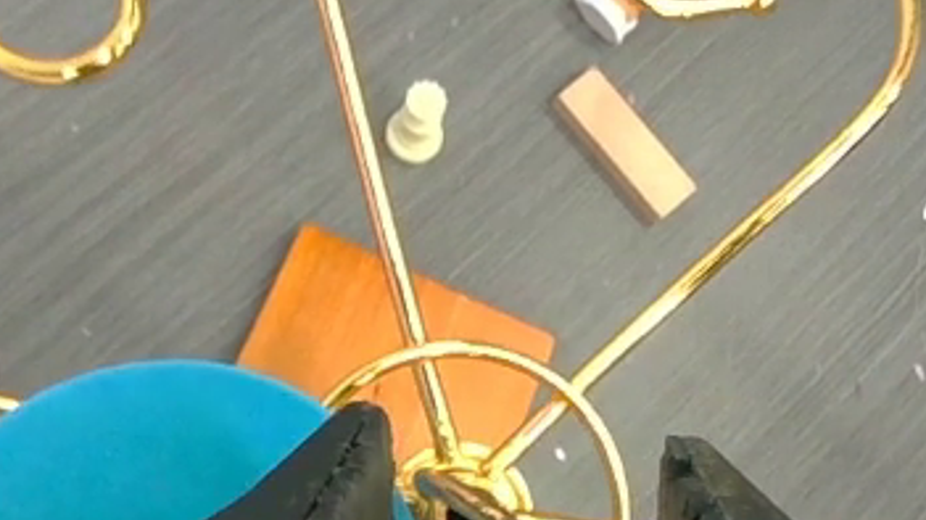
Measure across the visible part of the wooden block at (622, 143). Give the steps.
True span ~ 7.5 cm
Edges: (574, 83), (675, 208)
Span in the image = sqrt((675 - 574)**2 + (208 - 83)**2) = 161 px
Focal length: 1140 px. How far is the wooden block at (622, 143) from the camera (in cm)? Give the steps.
Depth = focal length * true span / span in the image = 1140 * 7.5 / 161 = 53.1 cm
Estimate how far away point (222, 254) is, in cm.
49.5
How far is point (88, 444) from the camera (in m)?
0.164
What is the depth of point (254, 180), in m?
0.504
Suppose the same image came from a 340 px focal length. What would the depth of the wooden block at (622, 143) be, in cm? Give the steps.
Depth = focal length * true span / span in the image = 340 * 7.5 / 161 = 15.8 cm
